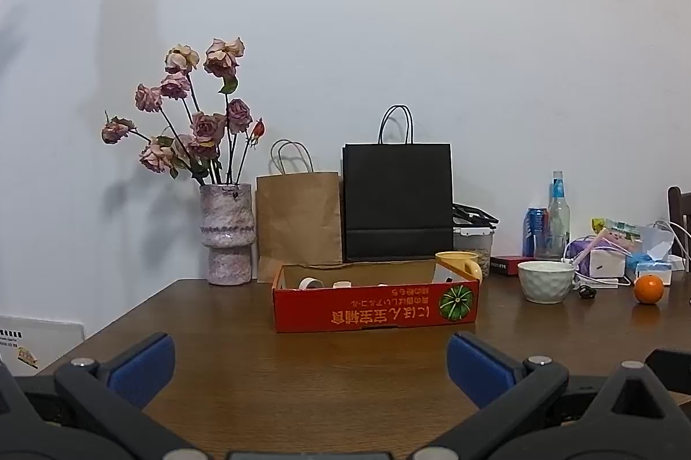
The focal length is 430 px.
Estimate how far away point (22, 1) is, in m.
1.078
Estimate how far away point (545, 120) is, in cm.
105.9
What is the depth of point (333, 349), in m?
0.583
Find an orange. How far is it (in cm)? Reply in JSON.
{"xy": [650, 289], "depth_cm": 62.5}
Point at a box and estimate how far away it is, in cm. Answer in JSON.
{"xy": [408, 299], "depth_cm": 65.3}
